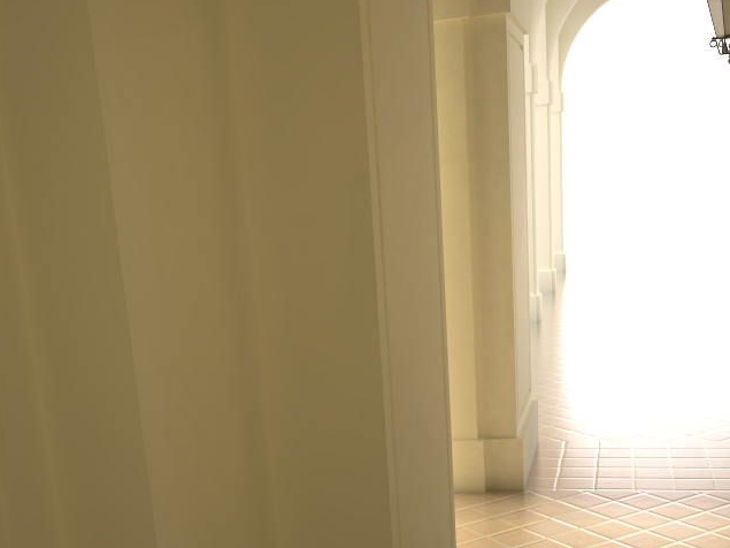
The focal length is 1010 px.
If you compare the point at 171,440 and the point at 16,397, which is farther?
the point at 171,440

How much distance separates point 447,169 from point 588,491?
2.72m

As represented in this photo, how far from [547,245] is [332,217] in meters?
17.4

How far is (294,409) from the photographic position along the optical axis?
3.67m

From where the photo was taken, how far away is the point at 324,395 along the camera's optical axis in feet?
11.9

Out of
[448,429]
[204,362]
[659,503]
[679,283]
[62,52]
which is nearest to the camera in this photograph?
[62,52]

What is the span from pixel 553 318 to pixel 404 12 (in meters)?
13.5

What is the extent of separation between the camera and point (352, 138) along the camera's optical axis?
3521 millimetres

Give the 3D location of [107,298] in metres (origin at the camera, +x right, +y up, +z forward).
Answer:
(-0.69, -0.06, 2.70)

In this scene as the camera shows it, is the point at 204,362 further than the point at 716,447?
No

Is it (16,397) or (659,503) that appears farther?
(659,503)

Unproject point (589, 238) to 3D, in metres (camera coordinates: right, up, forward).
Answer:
(7.20, 1.04, 33.76)

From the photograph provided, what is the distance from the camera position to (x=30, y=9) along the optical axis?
266cm

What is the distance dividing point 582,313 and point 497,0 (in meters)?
10.4

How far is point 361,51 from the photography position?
3.49 metres

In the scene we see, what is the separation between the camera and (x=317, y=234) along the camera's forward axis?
141 inches

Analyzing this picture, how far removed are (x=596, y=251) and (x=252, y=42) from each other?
26306mm

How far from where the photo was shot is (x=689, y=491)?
7760 mm

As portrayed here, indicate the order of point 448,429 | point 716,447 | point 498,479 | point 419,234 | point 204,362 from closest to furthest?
point 204,362 → point 419,234 → point 448,429 → point 498,479 → point 716,447

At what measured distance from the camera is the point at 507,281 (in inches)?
313

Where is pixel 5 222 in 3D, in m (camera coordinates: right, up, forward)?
(-0.96, 0.14, 2.70)

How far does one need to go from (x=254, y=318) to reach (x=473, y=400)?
15.2 feet

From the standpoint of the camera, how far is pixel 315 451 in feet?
12.0
